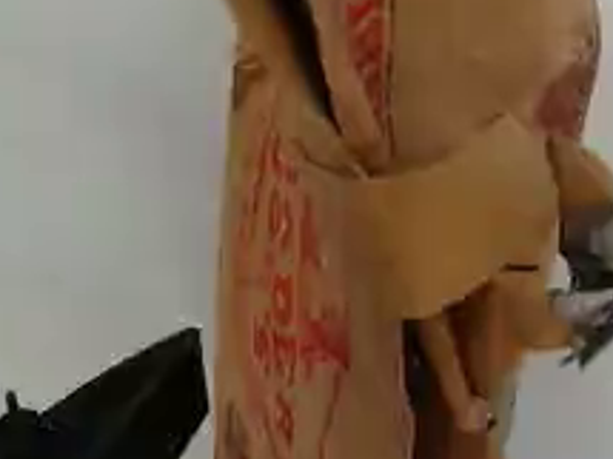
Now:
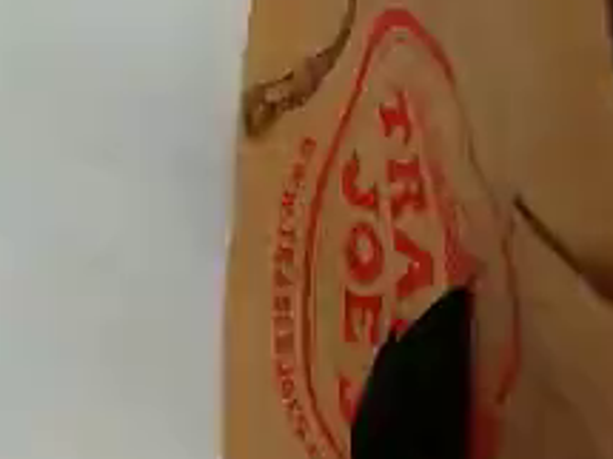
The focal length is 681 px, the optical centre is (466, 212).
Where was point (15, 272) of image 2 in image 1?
out of view
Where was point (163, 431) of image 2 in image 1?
out of view
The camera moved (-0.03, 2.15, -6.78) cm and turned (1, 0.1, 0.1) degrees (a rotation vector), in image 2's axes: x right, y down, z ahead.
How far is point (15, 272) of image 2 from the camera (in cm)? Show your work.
Match in image 1: out of view, so can't triangulate
Depth ~ 51.7 cm
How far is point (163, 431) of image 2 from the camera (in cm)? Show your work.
Match in image 1: out of view, so can't triangulate
Depth ~ 55.1 cm
